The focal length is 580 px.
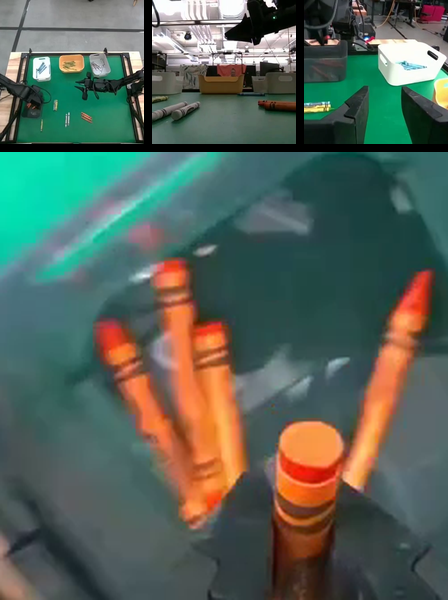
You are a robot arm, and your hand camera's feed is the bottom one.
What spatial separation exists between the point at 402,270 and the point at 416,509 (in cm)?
8.2

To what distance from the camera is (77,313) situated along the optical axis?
0.196 metres

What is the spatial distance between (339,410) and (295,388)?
0.016 meters

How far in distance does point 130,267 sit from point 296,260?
0.054m

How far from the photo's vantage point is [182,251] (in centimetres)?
18.7

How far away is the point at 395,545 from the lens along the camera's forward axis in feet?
0.242

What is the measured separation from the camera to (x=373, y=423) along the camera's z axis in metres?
0.180

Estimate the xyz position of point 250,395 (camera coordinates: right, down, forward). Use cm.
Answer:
(0.9, 0.7, 19.1)

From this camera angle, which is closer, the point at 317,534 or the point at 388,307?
the point at 317,534

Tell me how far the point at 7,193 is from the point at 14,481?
0.329 feet

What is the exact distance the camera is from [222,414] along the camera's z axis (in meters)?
0.185

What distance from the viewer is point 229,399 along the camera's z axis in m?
0.187

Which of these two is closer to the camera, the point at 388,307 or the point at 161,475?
the point at 388,307

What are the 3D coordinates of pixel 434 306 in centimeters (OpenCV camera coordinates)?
(6.7, -2.2, 18.1)

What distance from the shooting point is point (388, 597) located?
0.061 m

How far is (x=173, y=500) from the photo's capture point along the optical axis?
20.4 centimetres

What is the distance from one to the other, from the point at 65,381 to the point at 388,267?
0.113 m

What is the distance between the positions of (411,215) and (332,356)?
0.049 m

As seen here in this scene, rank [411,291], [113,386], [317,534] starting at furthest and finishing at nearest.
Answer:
[113,386]
[411,291]
[317,534]

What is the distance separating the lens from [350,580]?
68 millimetres

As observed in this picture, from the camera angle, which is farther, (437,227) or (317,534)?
(437,227)

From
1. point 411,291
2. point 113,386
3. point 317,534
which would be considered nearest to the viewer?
point 317,534

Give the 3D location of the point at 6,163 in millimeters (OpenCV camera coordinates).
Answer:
(-72, -70, 195)
